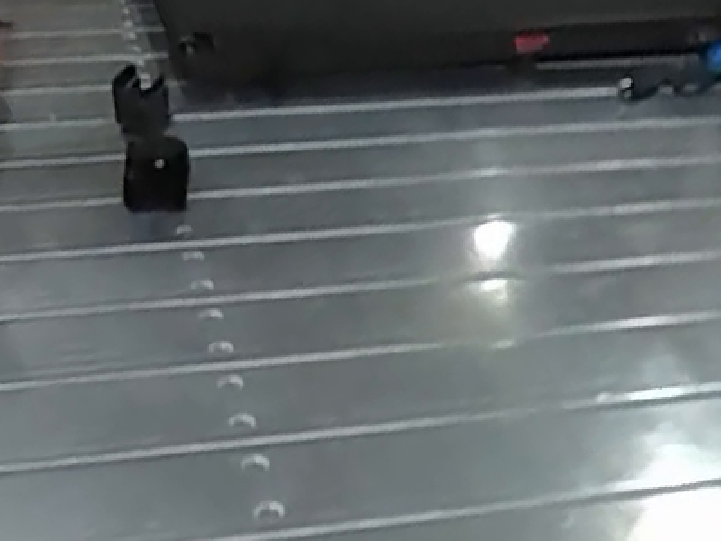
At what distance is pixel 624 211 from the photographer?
133.9 centimetres

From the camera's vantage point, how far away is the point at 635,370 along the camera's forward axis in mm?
1062

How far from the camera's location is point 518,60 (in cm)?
165.5

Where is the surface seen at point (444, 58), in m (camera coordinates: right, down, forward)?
(0.123, -0.318, 1.618)

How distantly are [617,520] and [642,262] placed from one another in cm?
42.9

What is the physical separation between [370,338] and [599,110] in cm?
69.0

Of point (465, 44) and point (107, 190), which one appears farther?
point (465, 44)

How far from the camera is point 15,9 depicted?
5.616 feet

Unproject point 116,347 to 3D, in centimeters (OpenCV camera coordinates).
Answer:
(-23.2, 7.3, 99.1)

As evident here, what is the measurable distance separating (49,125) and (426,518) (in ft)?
2.601

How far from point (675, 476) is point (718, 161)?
685 millimetres

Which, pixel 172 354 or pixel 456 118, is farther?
pixel 456 118

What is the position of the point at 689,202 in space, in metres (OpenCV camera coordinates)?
(0.405, -0.085, 1.390)

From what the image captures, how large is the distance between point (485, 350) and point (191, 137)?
0.514 meters

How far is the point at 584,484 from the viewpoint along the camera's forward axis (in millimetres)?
912

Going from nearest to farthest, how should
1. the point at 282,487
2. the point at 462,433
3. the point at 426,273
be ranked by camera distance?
the point at 282,487 < the point at 462,433 < the point at 426,273

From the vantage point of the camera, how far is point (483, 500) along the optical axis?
873 millimetres

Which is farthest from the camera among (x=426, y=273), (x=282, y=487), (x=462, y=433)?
(x=426, y=273)

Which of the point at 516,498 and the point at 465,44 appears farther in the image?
the point at 465,44

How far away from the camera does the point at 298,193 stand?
126.4 centimetres

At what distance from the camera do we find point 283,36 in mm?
1509

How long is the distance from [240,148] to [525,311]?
436 millimetres

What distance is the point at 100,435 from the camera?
0.884m
